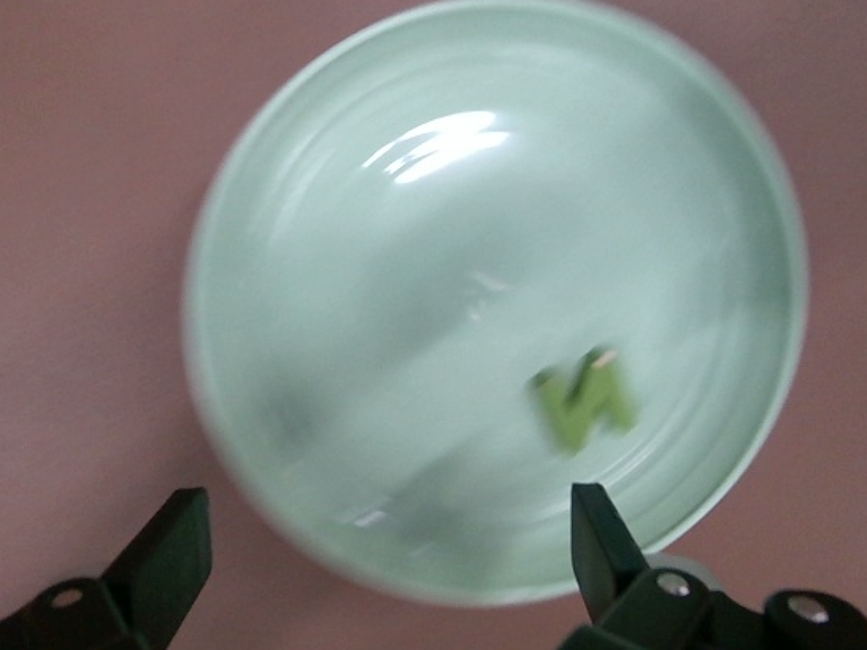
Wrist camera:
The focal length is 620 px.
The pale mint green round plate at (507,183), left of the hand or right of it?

Going by the photo, right.

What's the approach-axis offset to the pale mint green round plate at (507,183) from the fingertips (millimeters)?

That'd be 57 mm.

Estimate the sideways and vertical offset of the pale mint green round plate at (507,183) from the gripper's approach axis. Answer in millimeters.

Go 38 mm right and 84 mm up.

